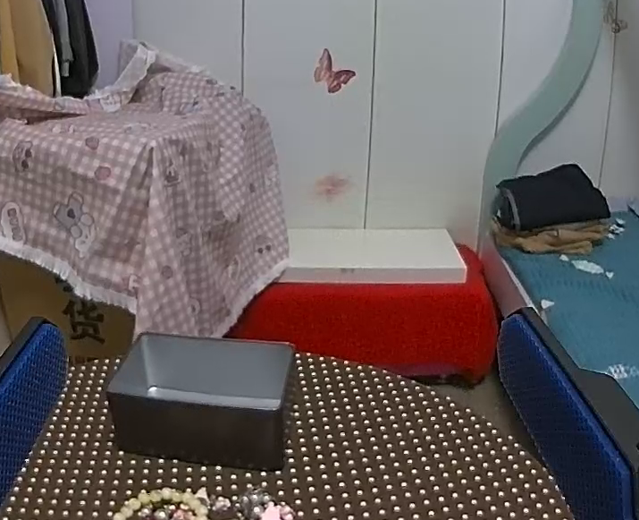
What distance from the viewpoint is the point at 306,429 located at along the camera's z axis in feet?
1.575

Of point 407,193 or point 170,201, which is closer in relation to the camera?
point 170,201

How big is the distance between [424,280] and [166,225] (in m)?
0.807

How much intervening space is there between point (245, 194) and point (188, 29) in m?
0.613

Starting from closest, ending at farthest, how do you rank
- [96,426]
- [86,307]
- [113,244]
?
[96,426], [113,244], [86,307]

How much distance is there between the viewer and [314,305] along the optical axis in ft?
4.957

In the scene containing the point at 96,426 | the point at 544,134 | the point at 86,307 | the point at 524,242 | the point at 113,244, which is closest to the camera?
the point at 96,426

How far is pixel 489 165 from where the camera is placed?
1688 millimetres

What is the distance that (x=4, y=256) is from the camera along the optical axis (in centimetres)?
108.4

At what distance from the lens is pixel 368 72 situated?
1.608 meters

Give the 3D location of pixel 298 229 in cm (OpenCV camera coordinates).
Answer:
(-6.7, -9.8, 179.6)

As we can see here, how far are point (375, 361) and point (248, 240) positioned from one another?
506 millimetres

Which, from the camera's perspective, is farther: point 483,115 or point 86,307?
point 483,115

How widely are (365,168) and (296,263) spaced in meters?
0.408

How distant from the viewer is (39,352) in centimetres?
9.9

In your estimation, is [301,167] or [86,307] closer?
[86,307]

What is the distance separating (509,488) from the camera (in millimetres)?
403

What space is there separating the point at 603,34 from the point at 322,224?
3.704ft

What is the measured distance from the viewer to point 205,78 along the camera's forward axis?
4.774 ft

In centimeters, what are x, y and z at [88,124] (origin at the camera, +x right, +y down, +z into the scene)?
(-50.0, -28.4, 109.9)

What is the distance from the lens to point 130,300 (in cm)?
99.2

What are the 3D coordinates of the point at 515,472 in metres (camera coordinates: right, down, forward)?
(0.163, 0.180, 0.418)

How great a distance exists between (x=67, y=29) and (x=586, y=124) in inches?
64.27
